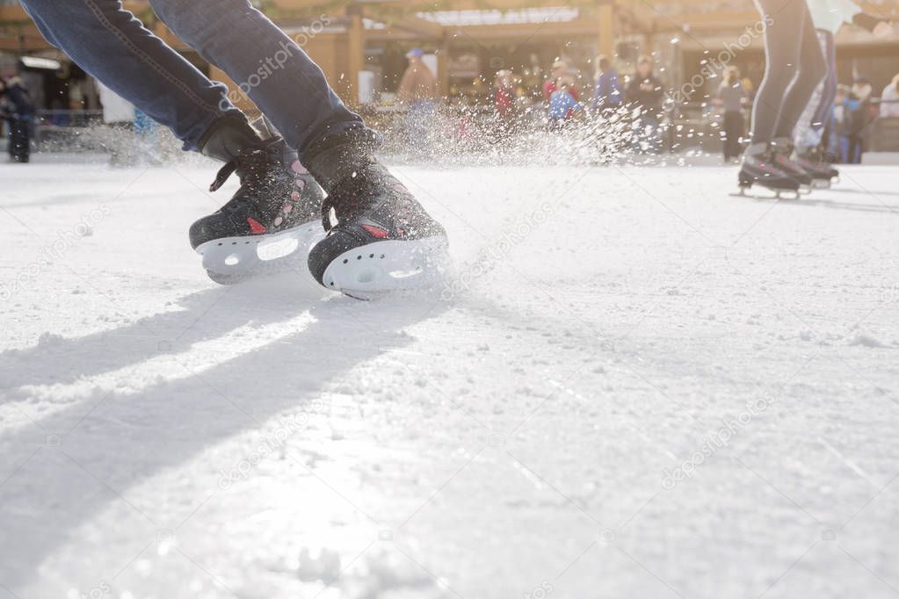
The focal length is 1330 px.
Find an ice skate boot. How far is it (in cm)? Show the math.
Position in the image: (257, 206)
Endpoints: (245, 122), (260, 273)
Size in pixels = sqrt((260 - 245)^2 + (273 - 122)^2) = 152 px
True size ≈ 28.2 cm
Distance = focal length * true size / size in pixels = 1330 * 28.2 / 152 = 246.8 cm
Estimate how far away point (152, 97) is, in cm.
246.4
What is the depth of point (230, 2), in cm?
235.8
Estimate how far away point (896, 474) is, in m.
1.757
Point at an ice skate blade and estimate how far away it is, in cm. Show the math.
Position in the image: (259, 253)
Endpoints: (203, 266), (322, 238)
Size in pixels = sqrt((322 - 203)^2 + (266 - 238)^2) = 122 px
True size ≈ 22.8 cm
Distance = focal length * true size / size in pixels = 1330 * 22.8 / 122 = 248.6 cm
